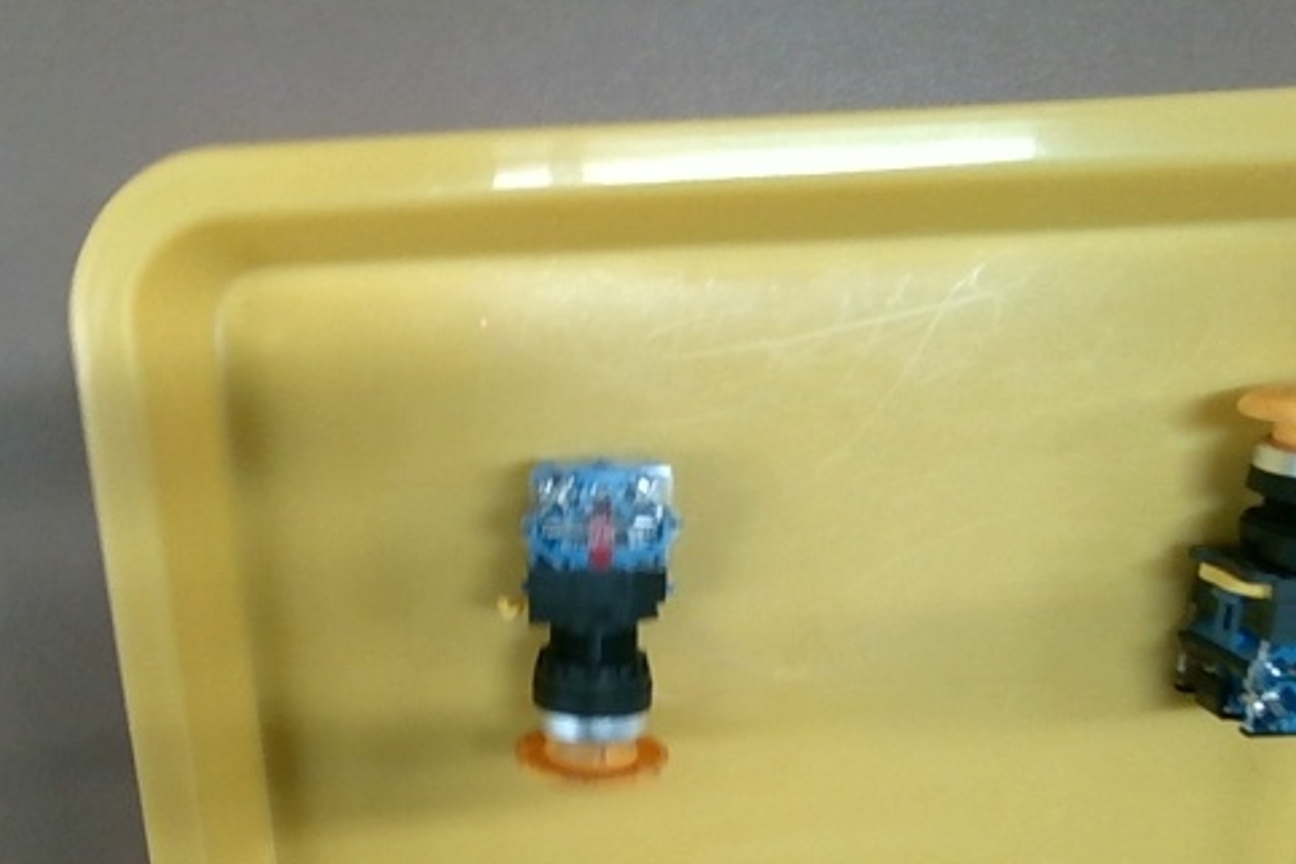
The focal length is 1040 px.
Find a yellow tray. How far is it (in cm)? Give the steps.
Pixel: (932, 355)
Endpoints: (118, 646), (1172, 622)
Apparent span = sqrt((1172 - 118)^2 + (646 - 622)^2) = 1054 px
Physical span: about 26.6 cm
Distance = focal length * physical span / apparent span = 1040 * 26.6 / 1054 = 26.2 cm
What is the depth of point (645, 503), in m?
0.23
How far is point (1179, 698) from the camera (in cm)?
27.2
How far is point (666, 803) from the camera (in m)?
0.28
